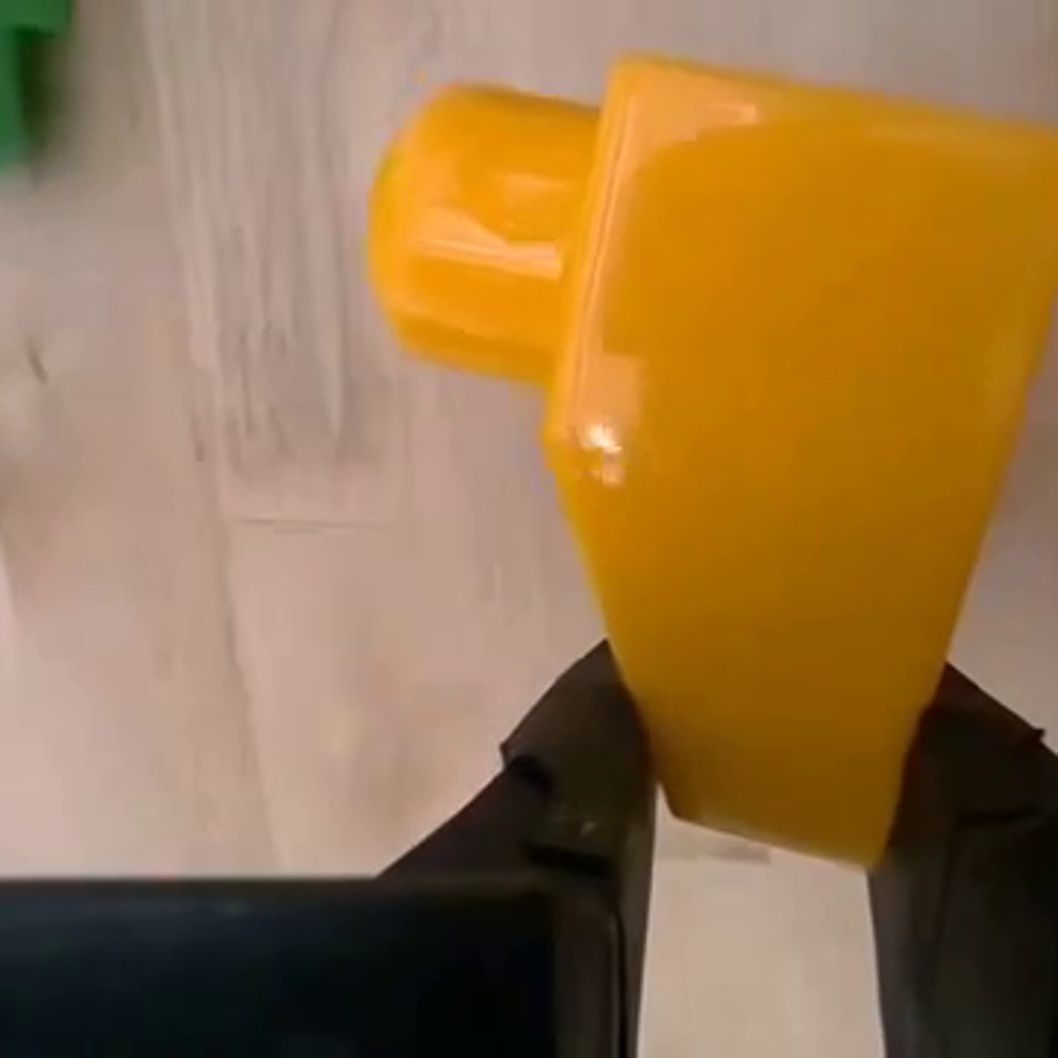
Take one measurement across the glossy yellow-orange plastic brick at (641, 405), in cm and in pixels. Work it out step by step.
Real span ≈ 5.2 cm
Opposite edges: (401, 334), (990, 508)
Span in pixels = √((990 − 401)² + (508 − 334)²) = 614 px
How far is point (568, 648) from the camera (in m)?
0.153
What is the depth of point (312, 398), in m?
0.150
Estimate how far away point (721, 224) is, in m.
0.068
